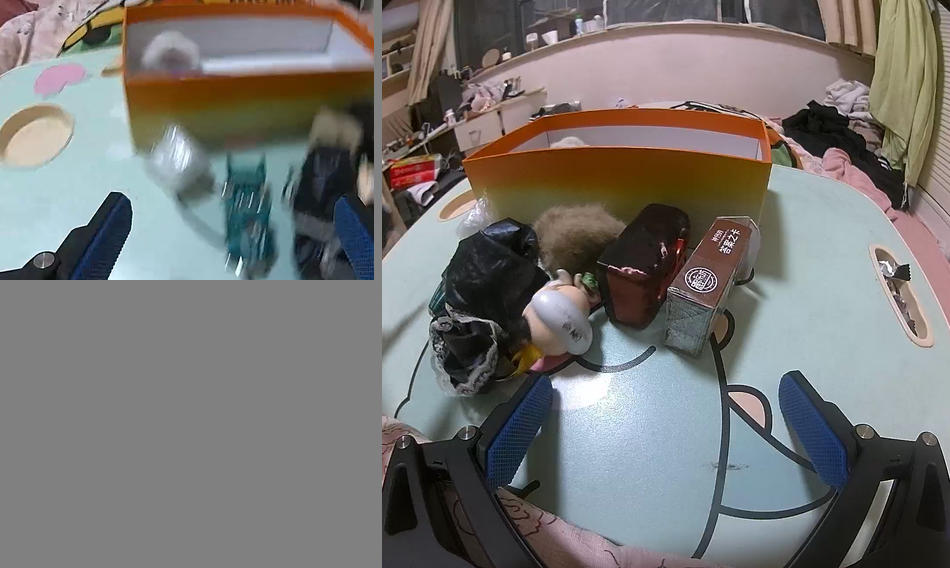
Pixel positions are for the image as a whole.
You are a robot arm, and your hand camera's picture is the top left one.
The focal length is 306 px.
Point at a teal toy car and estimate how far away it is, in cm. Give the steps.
Pixel: (249, 220)
Edges: (224, 220), (270, 216)
Apparent span = √((270 - 224)² + (220 - 216)²) = 46 px
Actual span ≈ 2.7 cm
Depth = focal length × actual span / apparent span = 306 × 2.7 / 46 = 18.0 cm
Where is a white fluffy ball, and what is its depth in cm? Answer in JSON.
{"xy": [171, 55], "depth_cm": 28.0}
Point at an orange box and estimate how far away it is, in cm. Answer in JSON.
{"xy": [258, 90], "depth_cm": 20.2}
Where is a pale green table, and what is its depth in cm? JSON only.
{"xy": [34, 209], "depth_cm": 17.2}
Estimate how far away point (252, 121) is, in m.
0.222
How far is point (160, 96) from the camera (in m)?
0.184
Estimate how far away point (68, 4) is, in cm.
79.3
